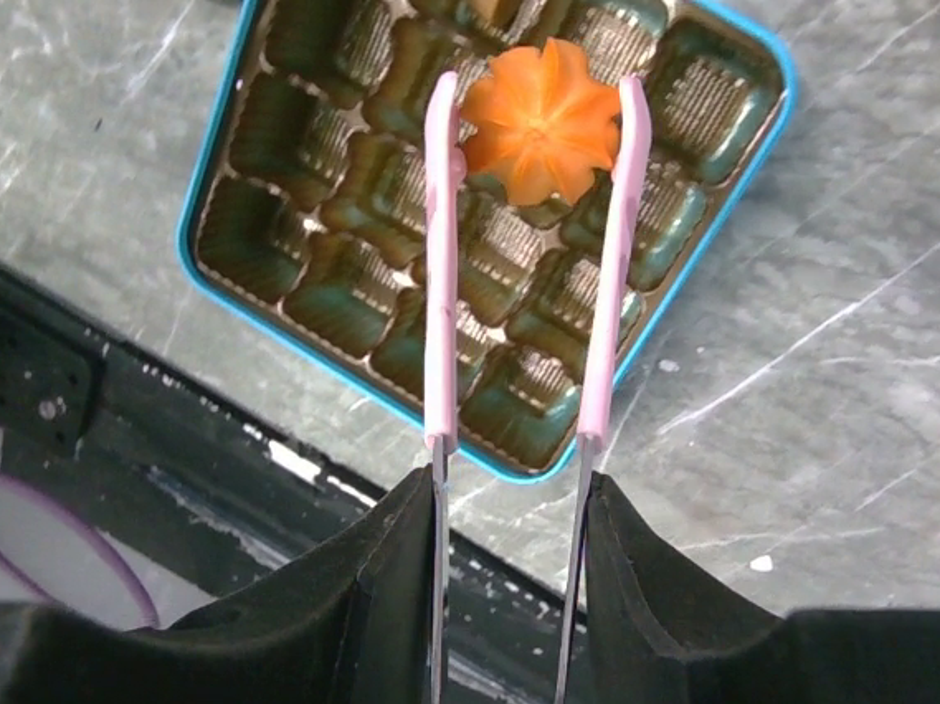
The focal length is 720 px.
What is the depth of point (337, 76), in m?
0.287
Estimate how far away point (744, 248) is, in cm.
29.4
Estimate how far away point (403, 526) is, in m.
0.108
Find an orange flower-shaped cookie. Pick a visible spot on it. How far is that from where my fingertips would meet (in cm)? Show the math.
Where the fingertips would meet: at (512, 483), depth: about 14.9 cm
Orange flower-shaped cookie: at (539, 108), depth: about 18.1 cm
Forward = object depth - fingertip depth = 18.1 - 14.9 = 3.2 cm
Right of the fingertips: about 0.6 cm
Down from the fingertips: about -9.1 cm
Straight-line distance = sqrt(forward^2 + right^2 + down^2) = sqrt(3.2^2 + 0.6^2 + (-9.1)^2) = 9.7 cm
